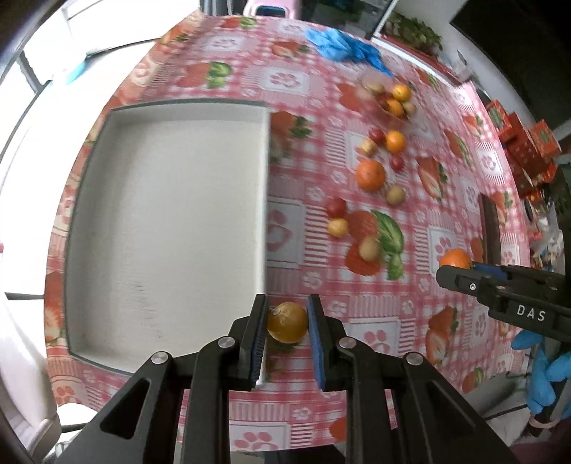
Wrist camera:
- Looking at this photo, what's the depth of pixel (229, 67)? A rough figure will do. Spell it out.
- Eleven inches
- How far does pixel (171, 185) sit from the yellow-orange cherry tomato at (287, 322)? A rough figure will do. Spell it out.
- Eight inches
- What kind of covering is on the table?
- The table is covered with a red, pink and white checked cloth with a printed fruit and flower pattern.
- How far are pixel (456, 367) and pixel (285, 336) from each other? A rough figure will do. Spell it out.
- Thirteen inches
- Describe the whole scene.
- A table with a patterned cloth holds a large empty white tray and a scattering of small round fruits or vegetables in red, orange and yellow. A black gripper at the bottom is at a round golden-orange item, and another black gripper reaches in from the right near an orange one. There is also a clear bowl with some orange items and a crumpled blue item toward the far end of the table.
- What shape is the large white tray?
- It is a rectangle with rounded corners.
- How far would I have to move to get from pixel (229, 67) to pixel (306, 421) in a straight line? A rough figure will do. Spell it out.
- Twenty inches
